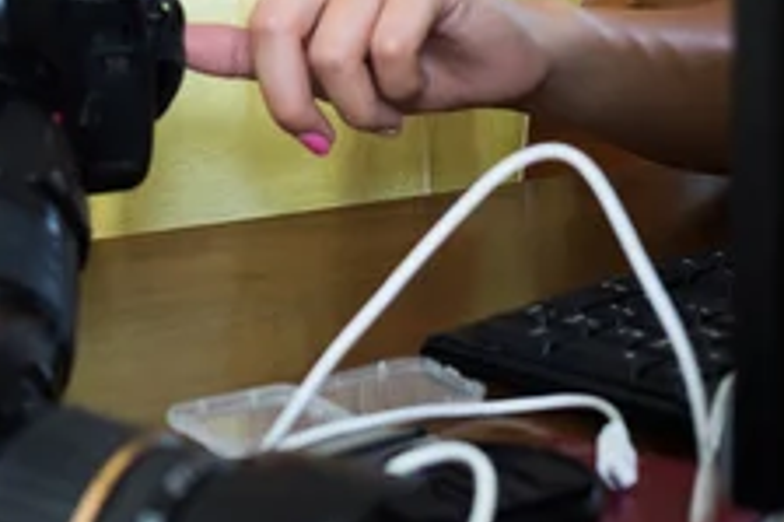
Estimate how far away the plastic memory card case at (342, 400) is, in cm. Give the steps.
Opposite edges: (178, 432), (462, 375)
Physical span ≈ 8.7 cm
Span in the image = √((462 − 178)² + (432 − 375)²) = 290 px
Focal length ≈ 2930 px
Depth = focal length × physical span ÷ span in the image = 2930 × 8.7 ÷ 290 = 87.9 cm
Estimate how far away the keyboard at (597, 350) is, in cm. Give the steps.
Opposite edges: (426, 354), (732, 264)
Physical span ≈ 10.1 cm
Span in the image = √((732 − 426)² + (354 − 264)²) = 319 px
Depth = focal length × physical span ÷ span in the image = 2930 × 10.1 ÷ 319 = 92.8 cm
